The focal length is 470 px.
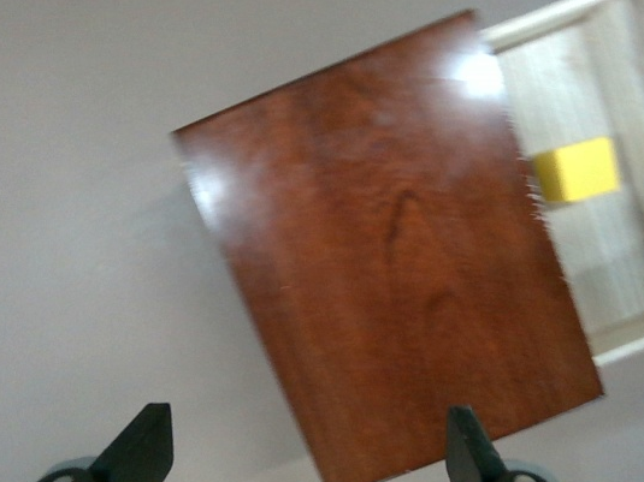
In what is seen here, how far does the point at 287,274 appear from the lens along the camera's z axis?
387 mm

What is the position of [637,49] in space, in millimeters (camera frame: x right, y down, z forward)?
(289, -176, 419)

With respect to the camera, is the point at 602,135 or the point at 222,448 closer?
the point at 602,135

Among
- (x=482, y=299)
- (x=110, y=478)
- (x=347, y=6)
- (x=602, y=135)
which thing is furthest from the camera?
(x=347, y=6)

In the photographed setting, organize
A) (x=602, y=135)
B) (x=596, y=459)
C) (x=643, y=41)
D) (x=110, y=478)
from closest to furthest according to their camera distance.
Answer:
1. (x=110, y=478)
2. (x=643, y=41)
3. (x=602, y=135)
4. (x=596, y=459)

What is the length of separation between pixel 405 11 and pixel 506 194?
0.313m

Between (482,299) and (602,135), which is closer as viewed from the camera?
(482,299)

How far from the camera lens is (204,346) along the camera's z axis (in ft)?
2.026

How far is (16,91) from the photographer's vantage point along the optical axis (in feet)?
1.955

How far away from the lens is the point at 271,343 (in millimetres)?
394

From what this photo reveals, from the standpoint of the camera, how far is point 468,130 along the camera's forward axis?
36.8 centimetres

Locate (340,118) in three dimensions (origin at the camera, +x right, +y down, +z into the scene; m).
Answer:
(0.015, -0.097, 0.373)

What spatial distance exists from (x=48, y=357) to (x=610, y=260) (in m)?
0.699

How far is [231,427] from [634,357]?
54.6cm

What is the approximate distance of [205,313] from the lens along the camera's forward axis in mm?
613

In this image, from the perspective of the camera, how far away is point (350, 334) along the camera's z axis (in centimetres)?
38.9

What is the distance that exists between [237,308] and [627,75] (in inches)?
19.77

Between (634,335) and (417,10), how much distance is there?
0.437 m

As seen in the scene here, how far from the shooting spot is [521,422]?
1.285 feet

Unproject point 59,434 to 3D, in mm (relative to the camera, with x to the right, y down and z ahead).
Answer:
(-359, 266, 639)

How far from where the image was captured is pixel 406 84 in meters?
0.367

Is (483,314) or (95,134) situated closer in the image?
(483,314)

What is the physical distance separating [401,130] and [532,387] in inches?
9.61
